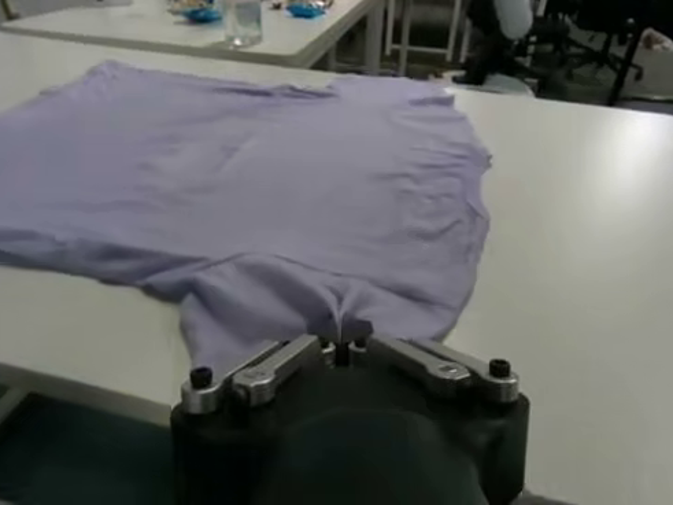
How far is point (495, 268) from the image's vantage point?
1.149 ft

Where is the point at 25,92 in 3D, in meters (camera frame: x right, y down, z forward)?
(-0.416, -0.213, 0.619)

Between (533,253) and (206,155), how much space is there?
13.05 inches

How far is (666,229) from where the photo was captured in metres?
0.396

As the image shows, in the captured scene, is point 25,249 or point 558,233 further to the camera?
point 558,233

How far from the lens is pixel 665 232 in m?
0.392

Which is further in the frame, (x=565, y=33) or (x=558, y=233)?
(x=565, y=33)

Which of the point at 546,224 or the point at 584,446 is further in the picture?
the point at 546,224

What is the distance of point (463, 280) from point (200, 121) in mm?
375

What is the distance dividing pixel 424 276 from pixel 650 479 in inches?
6.94

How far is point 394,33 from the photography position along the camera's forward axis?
13.056ft

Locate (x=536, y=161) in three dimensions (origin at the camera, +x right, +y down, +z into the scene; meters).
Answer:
(0.221, -0.101, 0.495)

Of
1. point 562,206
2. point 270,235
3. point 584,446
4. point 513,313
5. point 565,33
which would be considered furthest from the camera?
point 565,33

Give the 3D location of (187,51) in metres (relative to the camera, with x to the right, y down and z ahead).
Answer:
(-0.266, -0.357, 0.817)

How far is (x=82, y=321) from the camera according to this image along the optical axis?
0.299m

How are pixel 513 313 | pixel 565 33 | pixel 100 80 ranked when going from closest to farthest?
pixel 513 313, pixel 100 80, pixel 565 33

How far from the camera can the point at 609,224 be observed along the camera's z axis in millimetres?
400

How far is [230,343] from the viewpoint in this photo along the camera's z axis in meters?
0.288

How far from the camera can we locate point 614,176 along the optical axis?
0.473m

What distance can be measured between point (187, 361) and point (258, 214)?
0.500ft

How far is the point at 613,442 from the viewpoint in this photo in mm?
236

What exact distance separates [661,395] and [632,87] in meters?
3.672

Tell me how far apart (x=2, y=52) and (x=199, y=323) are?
74.4cm
